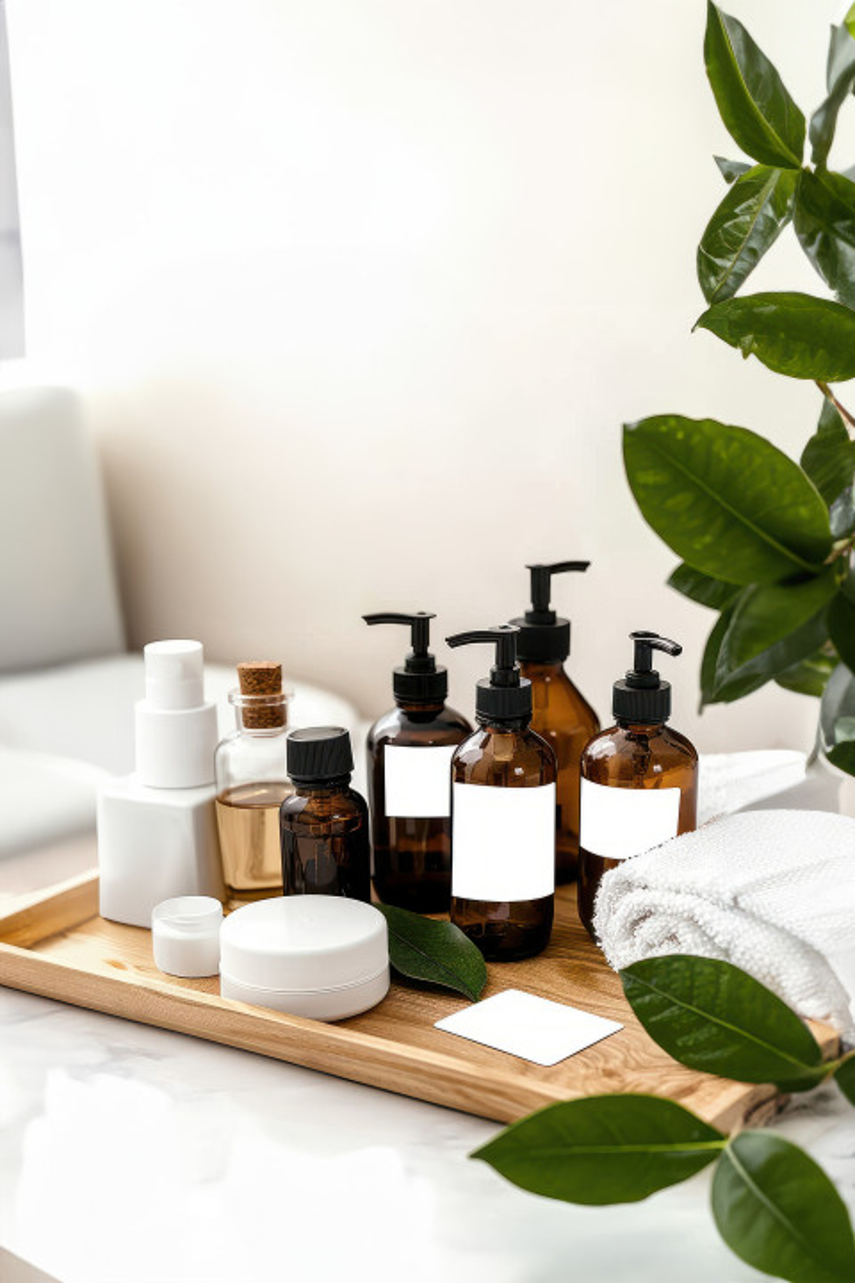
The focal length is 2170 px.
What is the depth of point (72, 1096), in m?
1.039
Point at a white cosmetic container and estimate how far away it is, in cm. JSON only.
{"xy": [162, 795], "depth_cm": 119.3}
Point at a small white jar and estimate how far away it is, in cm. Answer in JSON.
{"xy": [305, 956], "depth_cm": 106.6}
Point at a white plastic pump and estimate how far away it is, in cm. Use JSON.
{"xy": [175, 719], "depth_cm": 119.8}
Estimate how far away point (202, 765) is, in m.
1.206
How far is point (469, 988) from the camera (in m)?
1.103
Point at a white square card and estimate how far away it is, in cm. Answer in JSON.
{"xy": [529, 1027], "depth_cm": 107.0}
